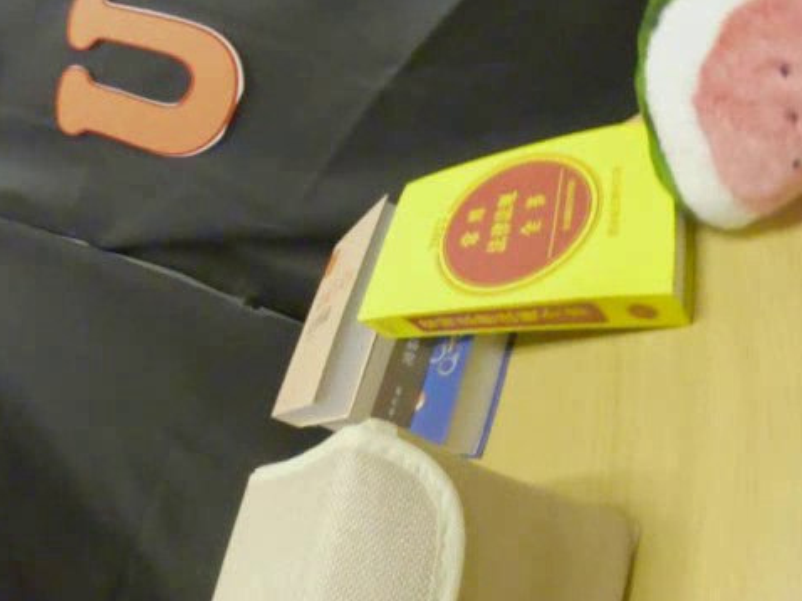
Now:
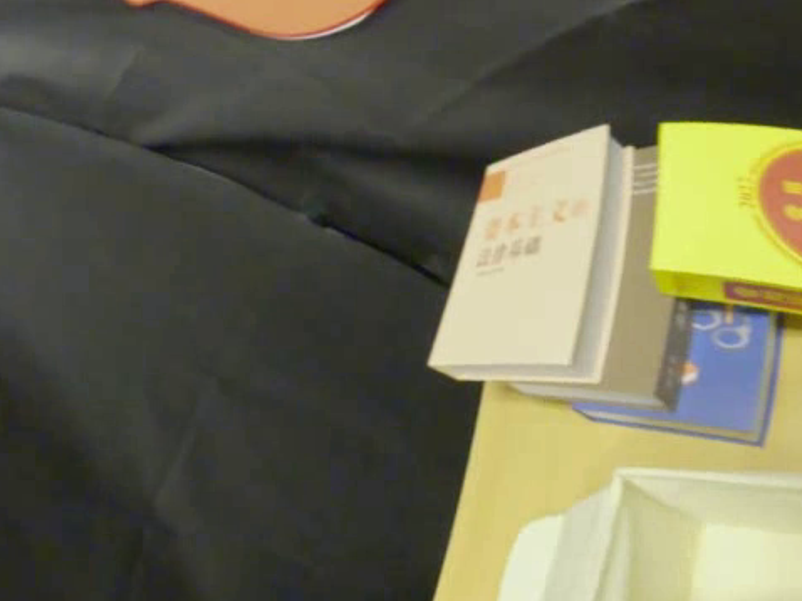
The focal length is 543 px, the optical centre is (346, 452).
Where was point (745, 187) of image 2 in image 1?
[439, 227]
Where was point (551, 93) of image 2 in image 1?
[375, 168]
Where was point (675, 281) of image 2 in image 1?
[380, 326]
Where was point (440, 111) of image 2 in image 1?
[304, 200]
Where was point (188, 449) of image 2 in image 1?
[154, 492]
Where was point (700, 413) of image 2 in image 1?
[425, 432]
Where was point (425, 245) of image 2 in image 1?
hidden
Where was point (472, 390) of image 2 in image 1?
hidden
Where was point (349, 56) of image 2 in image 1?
[225, 164]
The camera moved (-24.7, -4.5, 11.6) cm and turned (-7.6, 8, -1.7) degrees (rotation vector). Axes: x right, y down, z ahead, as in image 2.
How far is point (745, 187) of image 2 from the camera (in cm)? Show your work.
Same point in image 1: (439, 227)
Lens distortion: too large to triangulate
Depth by eye ≈ 25.2 cm
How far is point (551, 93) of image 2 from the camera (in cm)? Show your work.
Same point in image 1: (375, 168)
Lens distortion: too large to triangulate
Depth by eye ≈ 41.5 cm
